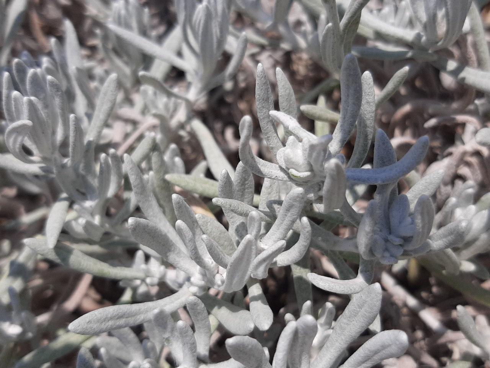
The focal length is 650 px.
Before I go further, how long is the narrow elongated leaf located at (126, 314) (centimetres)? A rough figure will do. 3 centimeters
